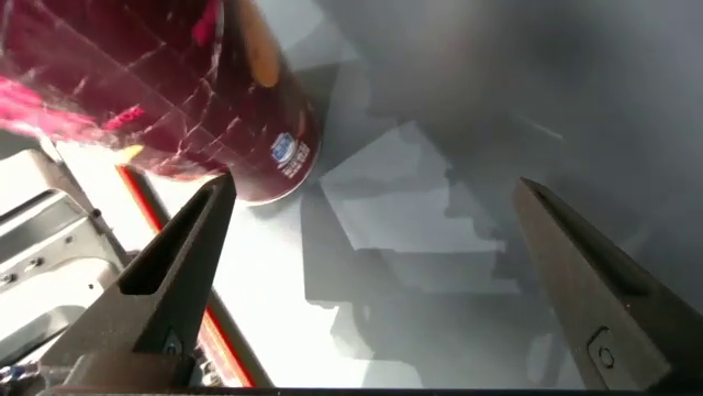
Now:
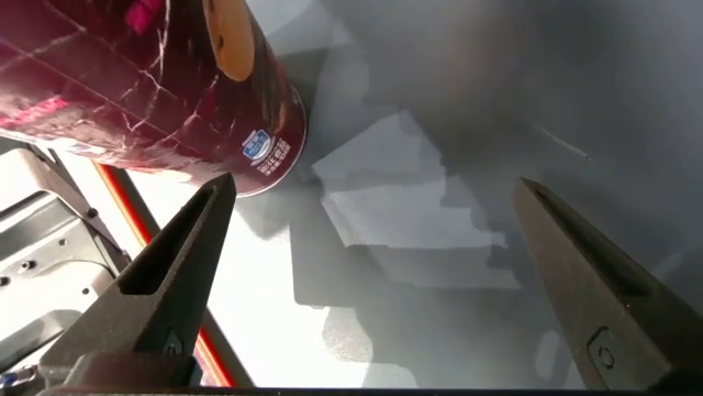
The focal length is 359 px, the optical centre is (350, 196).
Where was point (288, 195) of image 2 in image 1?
[303, 199]
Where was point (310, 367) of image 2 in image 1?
[320, 365]
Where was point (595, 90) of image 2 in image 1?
[589, 106]
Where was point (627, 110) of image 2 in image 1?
[618, 124]
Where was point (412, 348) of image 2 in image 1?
[417, 346]
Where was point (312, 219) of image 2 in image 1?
[323, 223]
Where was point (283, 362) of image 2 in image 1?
[295, 359]
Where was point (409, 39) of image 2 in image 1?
[415, 56]
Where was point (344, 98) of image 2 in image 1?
[354, 110]
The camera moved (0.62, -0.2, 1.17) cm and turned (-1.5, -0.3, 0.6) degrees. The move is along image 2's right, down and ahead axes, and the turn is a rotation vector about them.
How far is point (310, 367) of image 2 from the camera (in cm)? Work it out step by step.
Match in image 1: (320, 365)
Lens distortion: small
With the camera's turn undone = (320, 365) rotated by (1.5, 0.3, -0.6) degrees = (324, 354)
Disparity in x = 324 − 310 = 14 px
Pixels from centre = 324 − 350 = -26 px
Depth = (focal length × move right − pixels from centre × move ahead) ÷ disparity = (359 × 0.62 − (-26) × 1.17) ÷ 14 = (222.58 − (-30.42)) ÷ 14 = 253 ÷ 14 = 18.1 cm
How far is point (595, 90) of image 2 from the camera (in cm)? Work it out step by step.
Match in image 1: (589, 106)
Lens distortion: small
With the camera's turn undone = (589, 106) rotated by (1.5, 0.3, -0.6) degrees = (592, 93)
Disparity in x = 592 − 595 = -3 px, too small to triangulate
Depth ≈ 17.1 cm
